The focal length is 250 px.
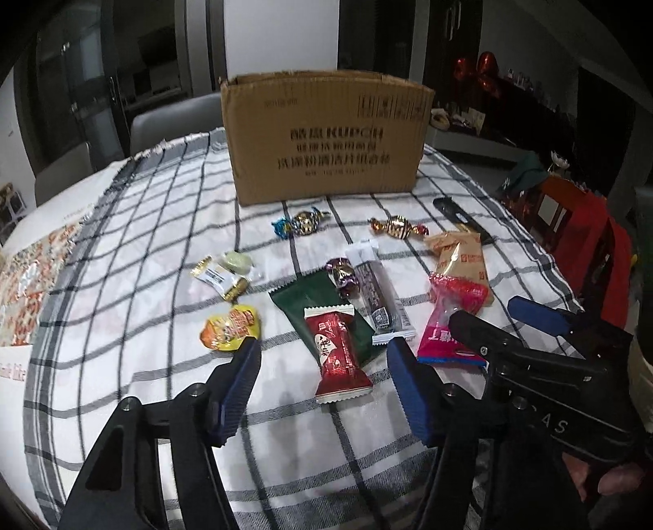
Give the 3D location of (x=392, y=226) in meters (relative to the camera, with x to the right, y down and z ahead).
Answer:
(0.071, -0.054, 0.251)

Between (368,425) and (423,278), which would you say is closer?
(368,425)

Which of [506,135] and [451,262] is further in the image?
[506,135]

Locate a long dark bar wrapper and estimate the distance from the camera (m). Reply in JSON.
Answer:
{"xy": [377, 294], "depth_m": 0.188}

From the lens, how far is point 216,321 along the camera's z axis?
172 millimetres

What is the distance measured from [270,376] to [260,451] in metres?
0.055

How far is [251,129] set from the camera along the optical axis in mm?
214

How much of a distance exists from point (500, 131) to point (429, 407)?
3.290 metres

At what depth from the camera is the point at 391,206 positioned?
29.7 cm

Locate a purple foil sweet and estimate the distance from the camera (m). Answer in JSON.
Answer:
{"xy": [345, 277], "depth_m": 0.196}

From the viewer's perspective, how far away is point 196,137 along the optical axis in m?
0.521

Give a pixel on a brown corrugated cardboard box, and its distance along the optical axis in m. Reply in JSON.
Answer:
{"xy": [326, 135], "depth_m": 0.237}

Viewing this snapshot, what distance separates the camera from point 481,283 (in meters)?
0.193

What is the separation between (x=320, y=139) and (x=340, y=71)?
0.170m

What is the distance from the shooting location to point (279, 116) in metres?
0.210

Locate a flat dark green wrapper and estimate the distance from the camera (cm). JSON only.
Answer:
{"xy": [302, 302], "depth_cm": 19.4}

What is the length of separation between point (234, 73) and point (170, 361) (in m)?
1.402

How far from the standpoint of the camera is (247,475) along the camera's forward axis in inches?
4.58

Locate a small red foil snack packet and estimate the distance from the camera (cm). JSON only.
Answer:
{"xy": [338, 355], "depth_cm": 14.5}

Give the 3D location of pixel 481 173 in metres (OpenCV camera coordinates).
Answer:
(1.662, -1.101, 2.097)

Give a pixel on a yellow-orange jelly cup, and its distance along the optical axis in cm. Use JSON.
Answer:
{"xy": [230, 328], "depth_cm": 16.9}

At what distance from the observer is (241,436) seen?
5.29 inches

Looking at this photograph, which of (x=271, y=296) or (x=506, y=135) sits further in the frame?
(x=506, y=135)
